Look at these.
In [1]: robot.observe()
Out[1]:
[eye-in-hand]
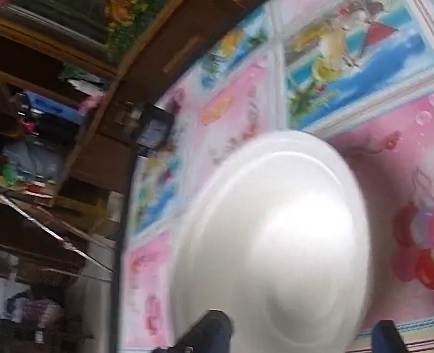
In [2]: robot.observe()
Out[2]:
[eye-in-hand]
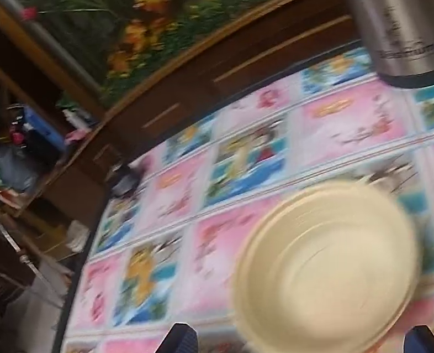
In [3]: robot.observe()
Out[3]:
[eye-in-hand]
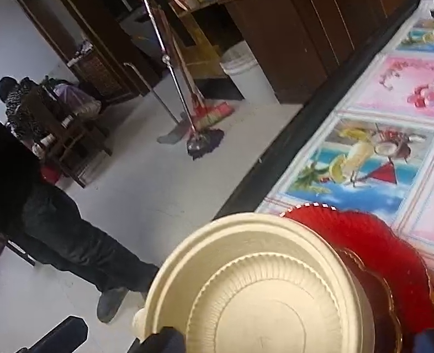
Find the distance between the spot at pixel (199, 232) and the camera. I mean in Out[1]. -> The camera is 9 inches from the spot at pixel (199, 232).
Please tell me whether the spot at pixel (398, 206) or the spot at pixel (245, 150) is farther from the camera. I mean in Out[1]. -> The spot at pixel (245, 150) is further.
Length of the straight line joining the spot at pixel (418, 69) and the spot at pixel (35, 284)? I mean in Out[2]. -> Around 156 inches.
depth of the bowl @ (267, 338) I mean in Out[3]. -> Approximately 8 inches.
